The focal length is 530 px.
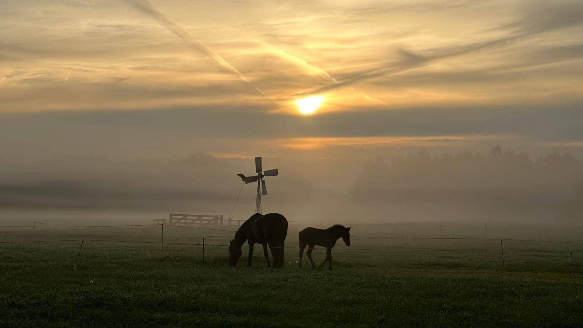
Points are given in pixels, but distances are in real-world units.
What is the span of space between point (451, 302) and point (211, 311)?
7.92 metres

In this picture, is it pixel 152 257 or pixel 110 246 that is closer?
pixel 152 257

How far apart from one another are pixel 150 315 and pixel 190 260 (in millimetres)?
12962

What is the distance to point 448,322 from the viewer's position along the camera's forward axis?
15297mm

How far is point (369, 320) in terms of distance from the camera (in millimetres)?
15289

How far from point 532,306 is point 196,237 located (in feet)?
149

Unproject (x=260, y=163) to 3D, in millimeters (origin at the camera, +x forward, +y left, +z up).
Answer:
(50906, 3004, 88)

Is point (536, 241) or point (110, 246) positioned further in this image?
point (536, 241)

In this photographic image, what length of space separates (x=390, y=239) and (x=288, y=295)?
4692 cm

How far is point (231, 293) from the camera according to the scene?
18.0m

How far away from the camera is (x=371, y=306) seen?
1675cm

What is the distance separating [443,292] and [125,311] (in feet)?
36.0

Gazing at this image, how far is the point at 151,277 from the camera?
2167cm

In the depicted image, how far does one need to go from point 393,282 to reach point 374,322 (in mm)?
5777

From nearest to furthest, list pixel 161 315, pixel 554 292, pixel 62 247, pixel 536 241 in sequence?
pixel 161 315, pixel 554 292, pixel 62 247, pixel 536 241

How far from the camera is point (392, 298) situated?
17750 millimetres

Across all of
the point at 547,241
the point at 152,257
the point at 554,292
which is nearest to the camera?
the point at 554,292

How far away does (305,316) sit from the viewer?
51.2 ft

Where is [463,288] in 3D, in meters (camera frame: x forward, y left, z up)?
(19.80, -6.44, -4.65)

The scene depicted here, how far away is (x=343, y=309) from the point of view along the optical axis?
16.3 m

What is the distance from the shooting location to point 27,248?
33500 mm

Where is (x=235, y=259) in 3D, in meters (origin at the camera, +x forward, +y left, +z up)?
(27.89, 2.95, -5.05)
